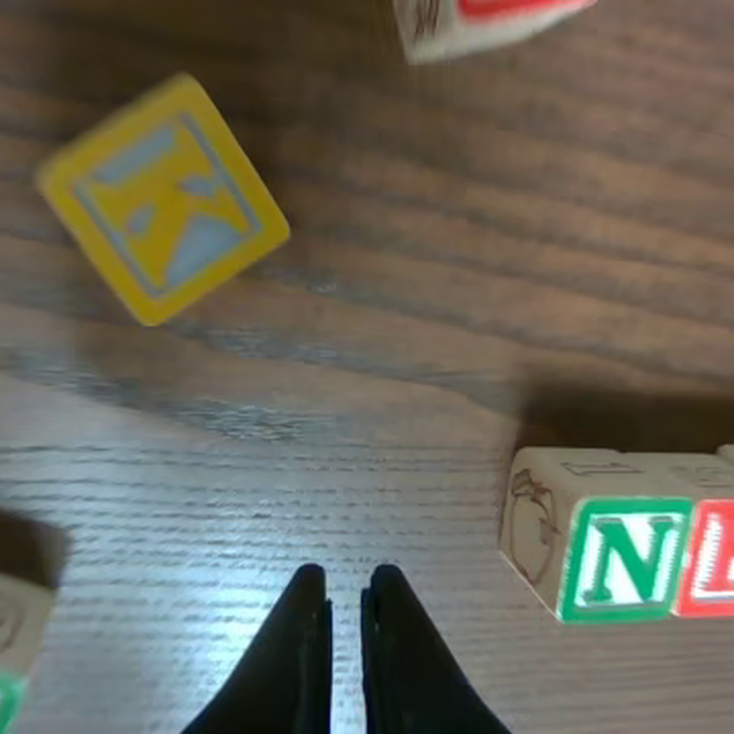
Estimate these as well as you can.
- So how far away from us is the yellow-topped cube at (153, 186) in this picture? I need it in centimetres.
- About 10.6 centimetres.
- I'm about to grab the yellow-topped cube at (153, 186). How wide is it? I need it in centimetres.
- About 3.0 centimetres.
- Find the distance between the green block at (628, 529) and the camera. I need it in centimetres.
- It's roughly 14.2 centimetres from the lens.
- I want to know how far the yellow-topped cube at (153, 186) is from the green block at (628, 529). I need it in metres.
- Estimated: 0.117 metres.
